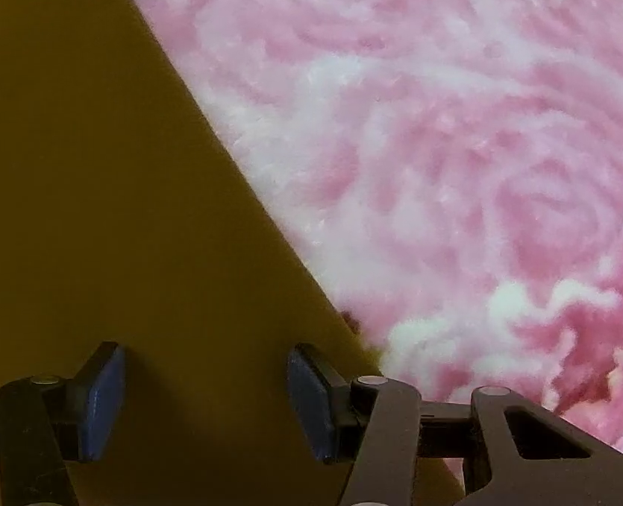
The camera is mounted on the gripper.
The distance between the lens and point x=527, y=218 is 0.237 meters.
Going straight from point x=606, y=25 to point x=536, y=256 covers 0.139 meters.
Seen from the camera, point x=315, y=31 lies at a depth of 0.231 meters.
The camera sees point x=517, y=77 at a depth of 0.243 meters.
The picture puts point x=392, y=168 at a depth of 0.230 meters.
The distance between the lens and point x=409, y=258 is 0.228 meters.
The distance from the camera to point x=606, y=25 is 0.256 meters.
